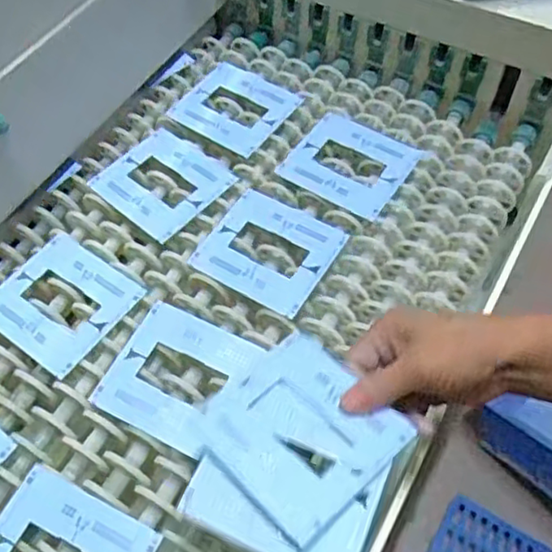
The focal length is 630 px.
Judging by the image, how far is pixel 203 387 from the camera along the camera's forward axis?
0.498 meters

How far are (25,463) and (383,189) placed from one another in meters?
0.388

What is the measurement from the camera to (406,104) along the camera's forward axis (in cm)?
68.0

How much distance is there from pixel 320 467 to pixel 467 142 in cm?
40.1

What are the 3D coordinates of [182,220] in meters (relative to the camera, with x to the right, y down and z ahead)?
(-0.086, -0.051, 0.578)

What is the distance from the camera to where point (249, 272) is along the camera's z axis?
54.6 centimetres

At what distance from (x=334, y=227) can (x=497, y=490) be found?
103.4 cm

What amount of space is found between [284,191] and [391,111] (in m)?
0.163

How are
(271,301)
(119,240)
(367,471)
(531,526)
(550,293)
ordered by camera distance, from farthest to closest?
(550,293) > (531,526) > (119,240) > (271,301) > (367,471)

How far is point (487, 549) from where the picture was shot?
1327 mm

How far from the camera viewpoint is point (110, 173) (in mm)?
612

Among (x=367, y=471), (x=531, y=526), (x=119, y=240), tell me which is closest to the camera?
(x=367, y=471)

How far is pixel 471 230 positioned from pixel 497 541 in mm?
984

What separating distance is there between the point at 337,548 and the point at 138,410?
18.6 cm

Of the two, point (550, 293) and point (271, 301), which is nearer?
point (271, 301)

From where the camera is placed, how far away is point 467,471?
4.587 ft

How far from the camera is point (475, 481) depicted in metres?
1.389

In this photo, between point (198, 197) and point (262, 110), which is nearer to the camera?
point (198, 197)

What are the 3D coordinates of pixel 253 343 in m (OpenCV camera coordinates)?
(-0.018, 0.054, 0.512)

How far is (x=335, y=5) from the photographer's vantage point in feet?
2.264

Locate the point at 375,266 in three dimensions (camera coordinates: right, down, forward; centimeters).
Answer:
(8.9, -0.9, 57.3)

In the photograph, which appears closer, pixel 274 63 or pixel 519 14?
pixel 519 14

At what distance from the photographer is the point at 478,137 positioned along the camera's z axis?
66.3cm
